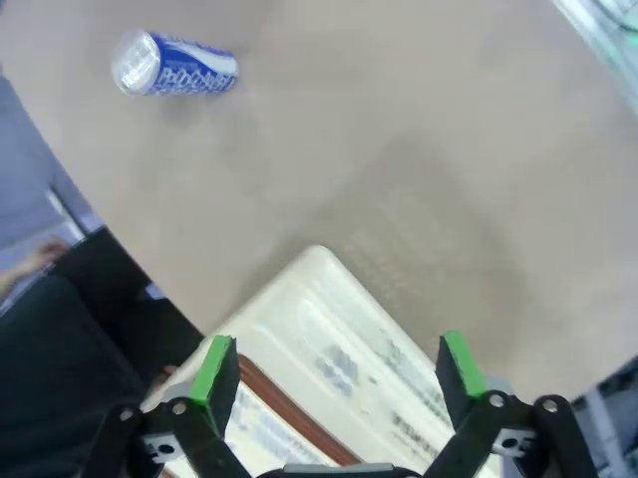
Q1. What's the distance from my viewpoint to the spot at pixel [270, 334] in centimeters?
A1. The depth is 24.1 centimeters.

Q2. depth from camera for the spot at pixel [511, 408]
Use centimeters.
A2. It's 8.7 centimeters away.

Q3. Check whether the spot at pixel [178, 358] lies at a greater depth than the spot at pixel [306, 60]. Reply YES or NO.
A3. YES.

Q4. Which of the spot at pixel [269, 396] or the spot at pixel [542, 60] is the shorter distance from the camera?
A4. The spot at pixel [269, 396], by the look of it.

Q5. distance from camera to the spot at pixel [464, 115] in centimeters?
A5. 30.2 centimeters from the camera.

